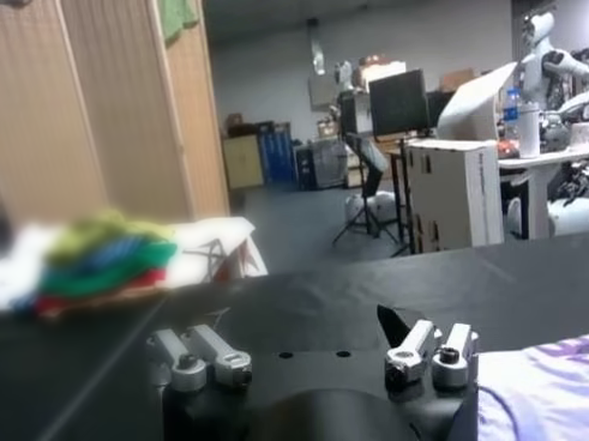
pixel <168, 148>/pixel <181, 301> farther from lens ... pixel <168, 148>
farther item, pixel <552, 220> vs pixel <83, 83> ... pixel <552, 220>
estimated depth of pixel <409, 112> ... 2.15 m
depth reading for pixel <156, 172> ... 2.16 m
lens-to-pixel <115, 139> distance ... 2.14 m
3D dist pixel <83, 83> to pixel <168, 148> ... 0.56 m
